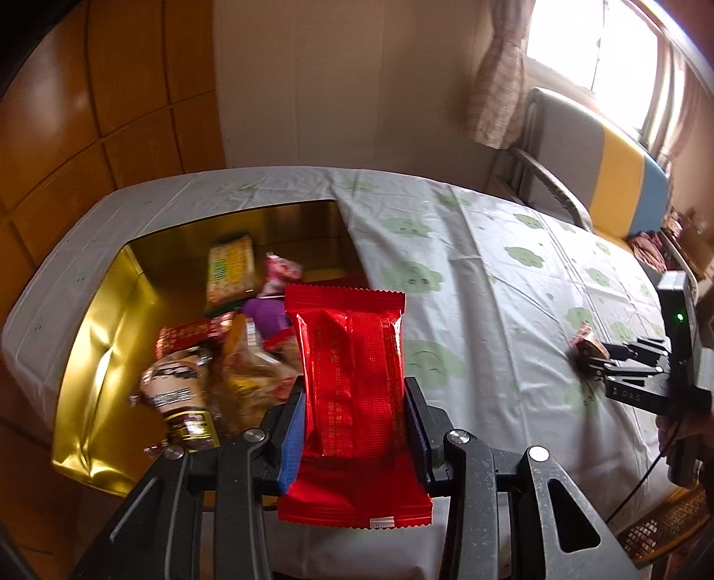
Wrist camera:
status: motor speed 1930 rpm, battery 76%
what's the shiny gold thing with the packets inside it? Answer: it's an open gold box holding a bunch of wrapped snacks.
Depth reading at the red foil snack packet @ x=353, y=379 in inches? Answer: 4.3 in
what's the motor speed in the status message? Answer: the motor speed is 1930 rpm.
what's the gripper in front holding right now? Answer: a shiny red packet
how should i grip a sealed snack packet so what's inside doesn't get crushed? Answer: gently, by the sealed edge
